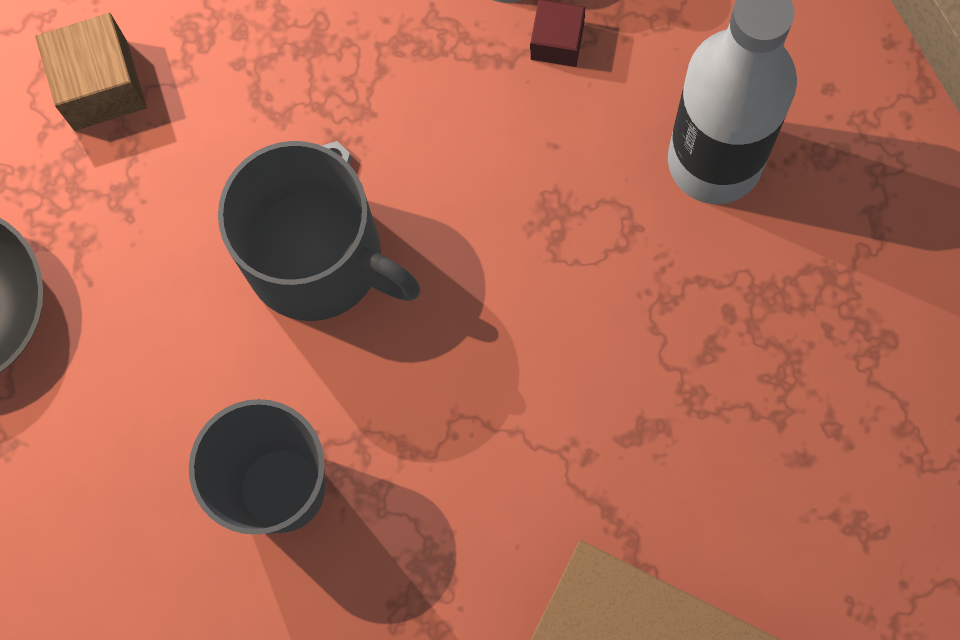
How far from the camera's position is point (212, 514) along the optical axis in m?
0.947

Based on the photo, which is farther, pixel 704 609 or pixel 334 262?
pixel 334 262

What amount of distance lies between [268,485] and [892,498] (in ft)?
1.222

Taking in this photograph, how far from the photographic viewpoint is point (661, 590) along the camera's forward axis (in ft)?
3.241

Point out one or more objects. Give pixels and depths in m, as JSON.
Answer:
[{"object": "cube", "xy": [90, 72], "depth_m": 1.060}, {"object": "block", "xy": [557, 33], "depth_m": 1.076}]

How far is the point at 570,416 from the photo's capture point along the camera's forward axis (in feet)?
3.454

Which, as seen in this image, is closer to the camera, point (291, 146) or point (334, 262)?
point (291, 146)

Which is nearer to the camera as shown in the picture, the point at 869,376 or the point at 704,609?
the point at 704,609

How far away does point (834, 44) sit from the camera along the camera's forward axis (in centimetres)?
110.1

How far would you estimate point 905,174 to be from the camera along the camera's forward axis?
1081 mm

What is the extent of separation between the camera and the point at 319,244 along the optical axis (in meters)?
1.077

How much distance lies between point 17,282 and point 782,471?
481mm

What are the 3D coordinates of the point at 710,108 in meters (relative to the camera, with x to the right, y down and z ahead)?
(0.124, -0.114, 0.940)

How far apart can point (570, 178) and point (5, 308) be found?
0.359 m

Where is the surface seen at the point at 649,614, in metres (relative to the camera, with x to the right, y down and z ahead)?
(0.096, 0.167, 0.985)

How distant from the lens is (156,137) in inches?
43.31

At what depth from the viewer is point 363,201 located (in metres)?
0.991

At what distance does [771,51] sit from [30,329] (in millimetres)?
468
